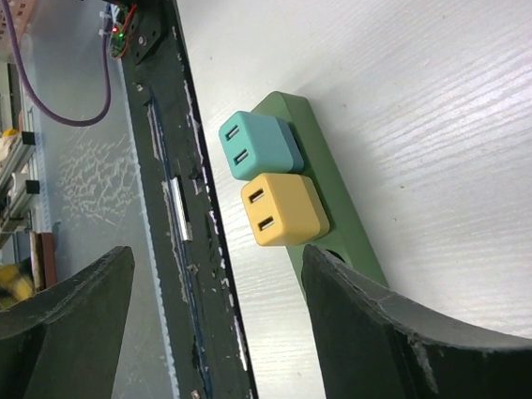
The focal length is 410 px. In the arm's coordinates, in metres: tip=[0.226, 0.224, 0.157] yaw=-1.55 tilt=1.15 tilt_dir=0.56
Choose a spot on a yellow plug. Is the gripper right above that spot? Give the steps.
Yellow plug: pixel (284, 209)
Going straight down, the gripper lands at: (403, 237)
Offset right in the picture ≈ -0.036 m
Offset up in the picture ≈ 0.017 m
Picture right, in the arm's axes = (cos(yaw), sin(yaw)) = (cos(-1.55), sin(-1.55)) = (0.021, -1.000)
Picture up, in the arm's axes = (-sin(yaw), cos(yaw)) = (1.000, 0.021)
Move = offset right · picture right + offset up · picture up = -0.036 · (0.021, -1.000) + 0.017 · (1.000, 0.021) = (0.016, 0.036) m
Goal = tip + move = (0.226, 0.224) + (0.016, 0.036) = (0.242, 0.260) m
Distance to move = √(0.016² + 0.036²) = 0.039 m
Lined up (within 0.02 m)? 0.039 ≥ 0.02, so no
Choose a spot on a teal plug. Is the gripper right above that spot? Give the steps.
Teal plug: pixel (259, 144)
Going straight down, the gripper lands at: (403, 237)
Offset right in the picture ≈ -0.055 m
Offset up in the picture ≈ 0.056 m
Picture right, in the arm's axes = (cos(yaw), sin(yaw)) = (cos(-1.55), sin(-1.55)) = (0.021, -1.000)
Picture up, in the arm's axes = (-sin(yaw), cos(yaw)) = (1.000, 0.021)
Move = offset right · picture right + offset up · picture up = -0.055 · (0.021, -1.000) + 0.056 · (1.000, 0.021) = (0.055, 0.056) m
Goal = tip + move = (0.226, 0.224) + (0.055, 0.056) = (0.281, 0.280) m
Distance to move = √(0.055² + 0.056²) = 0.078 m
Lined up (within 0.02 m)? 0.078 ≥ 0.02, so no
